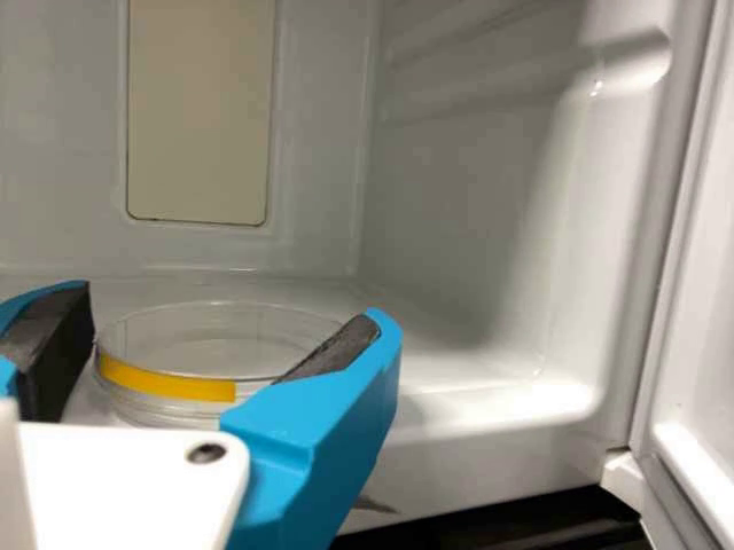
> the depth at the point at [313, 163]? No need to be exact. Spell it out.
thirteen inches
> Compared to the point at [554, 91], how much farther from the lens is the point at [33, 190]? No need to be exact. Spell it out.
three inches
> farther from camera: the point at [459, 322] or the point at [149, 212]?
the point at [149, 212]
> Depth to the point at [60, 159], please. No need to be exact. Spell it out.
eleven inches
